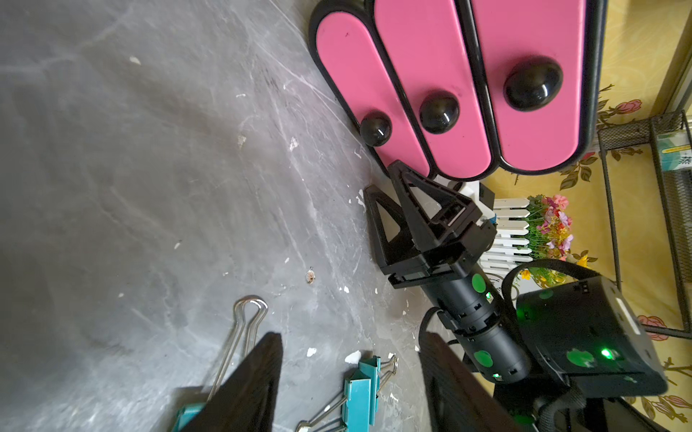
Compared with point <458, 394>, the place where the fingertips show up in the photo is higher.
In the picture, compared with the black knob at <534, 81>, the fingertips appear lower.
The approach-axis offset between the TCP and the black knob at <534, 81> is 10.4 cm.
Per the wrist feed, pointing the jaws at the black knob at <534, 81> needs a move up.
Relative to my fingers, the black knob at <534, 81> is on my right.
